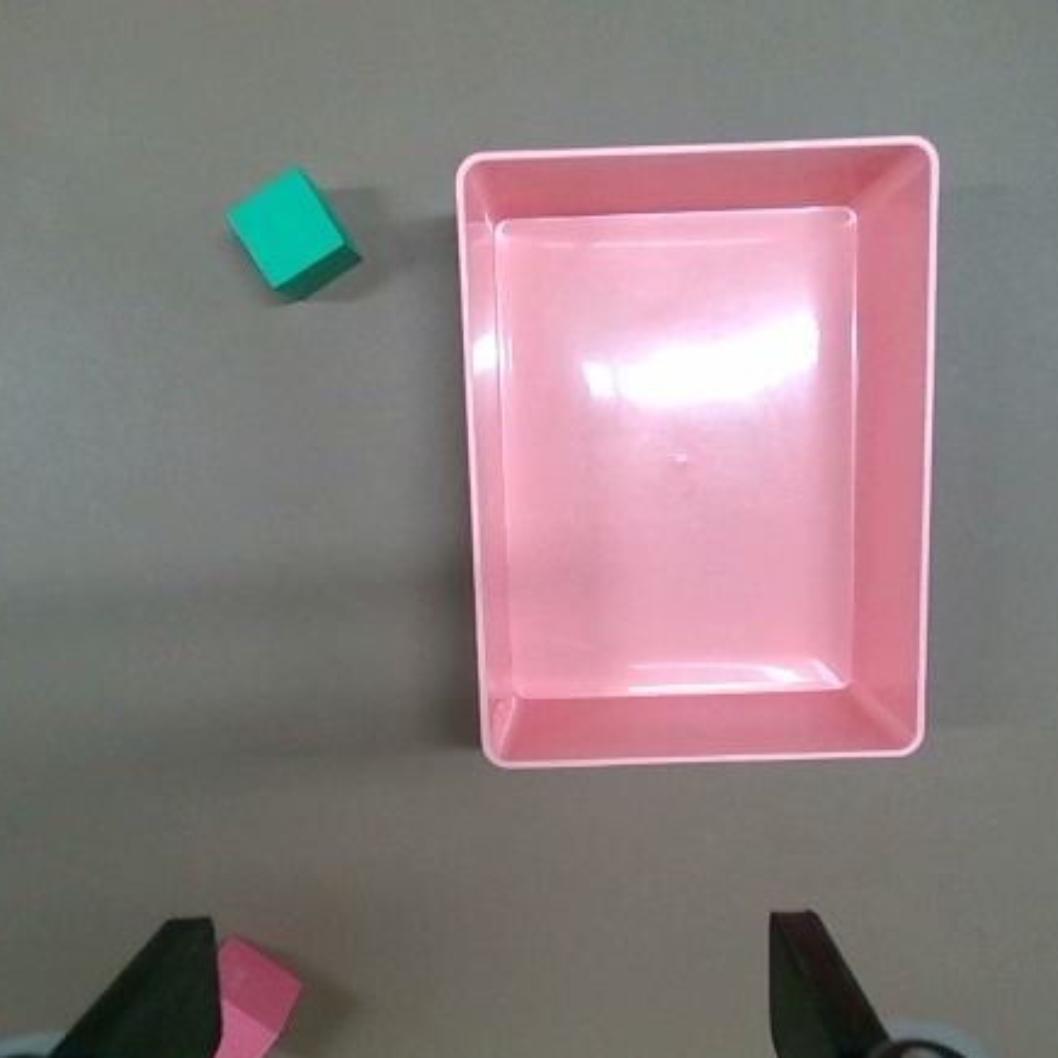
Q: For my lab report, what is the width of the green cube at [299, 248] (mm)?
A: around 50 mm
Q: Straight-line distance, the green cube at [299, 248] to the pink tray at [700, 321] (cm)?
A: around 23.7 cm
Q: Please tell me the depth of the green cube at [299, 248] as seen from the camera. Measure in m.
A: around 0.521 m
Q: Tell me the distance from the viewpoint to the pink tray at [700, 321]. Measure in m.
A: around 0.569 m
